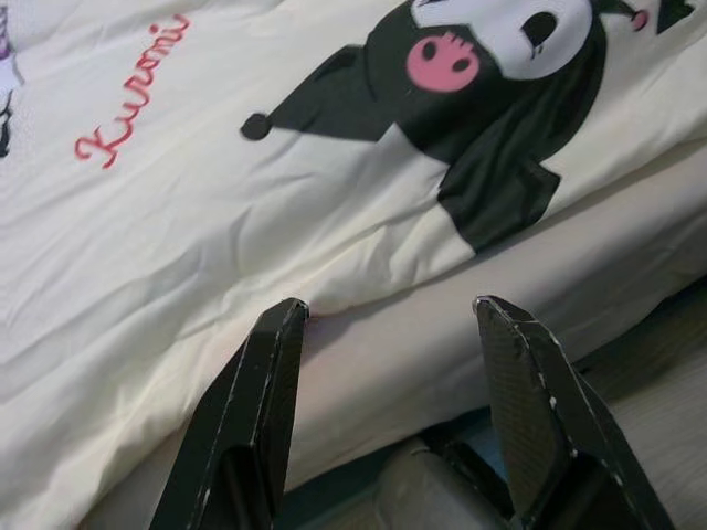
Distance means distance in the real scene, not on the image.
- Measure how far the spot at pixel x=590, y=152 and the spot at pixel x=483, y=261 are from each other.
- 8.8 centimeters
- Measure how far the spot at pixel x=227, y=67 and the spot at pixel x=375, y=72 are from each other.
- 10.3 centimeters
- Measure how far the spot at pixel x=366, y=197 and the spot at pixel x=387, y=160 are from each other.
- 2.3 centimeters
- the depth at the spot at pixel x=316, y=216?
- 22.6 centimeters
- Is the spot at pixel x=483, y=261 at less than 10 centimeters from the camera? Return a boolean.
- False
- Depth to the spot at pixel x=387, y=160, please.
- 23.5 centimeters
